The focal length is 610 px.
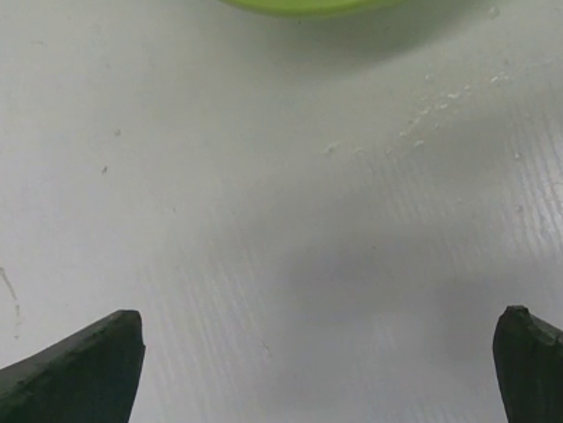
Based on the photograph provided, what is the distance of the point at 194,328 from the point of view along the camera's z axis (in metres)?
0.251

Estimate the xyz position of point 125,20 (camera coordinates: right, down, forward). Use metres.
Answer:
(-0.064, -0.079, 0.261)

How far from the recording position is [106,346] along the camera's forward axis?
0.124 meters

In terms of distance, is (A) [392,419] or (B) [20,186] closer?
(A) [392,419]

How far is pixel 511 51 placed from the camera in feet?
0.699

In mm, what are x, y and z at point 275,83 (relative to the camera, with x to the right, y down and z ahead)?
(-2, -49, 240)

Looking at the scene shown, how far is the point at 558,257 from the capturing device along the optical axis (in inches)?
8.16

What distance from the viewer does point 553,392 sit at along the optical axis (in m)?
0.107

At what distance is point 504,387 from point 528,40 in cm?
13.1

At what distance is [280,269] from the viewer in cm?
23.9

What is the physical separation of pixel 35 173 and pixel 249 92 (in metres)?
0.104

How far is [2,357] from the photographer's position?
0.921ft

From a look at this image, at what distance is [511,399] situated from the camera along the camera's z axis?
0.132 metres

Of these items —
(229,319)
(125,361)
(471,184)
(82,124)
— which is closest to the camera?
(125,361)

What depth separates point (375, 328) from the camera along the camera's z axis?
0.228 metres

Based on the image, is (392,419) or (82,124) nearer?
(392,419)

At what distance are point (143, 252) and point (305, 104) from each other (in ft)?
0.299

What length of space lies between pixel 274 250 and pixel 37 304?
114 millimetres

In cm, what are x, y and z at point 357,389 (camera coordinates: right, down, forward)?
(3.0, 6.9, 23.0)

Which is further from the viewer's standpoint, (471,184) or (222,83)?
(222,83)

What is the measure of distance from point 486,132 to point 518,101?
1.5cm

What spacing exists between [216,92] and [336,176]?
6.0cm

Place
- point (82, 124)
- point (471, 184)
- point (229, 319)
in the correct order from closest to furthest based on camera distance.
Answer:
point (471, 184)
point (229, 319)
point (82, 124)
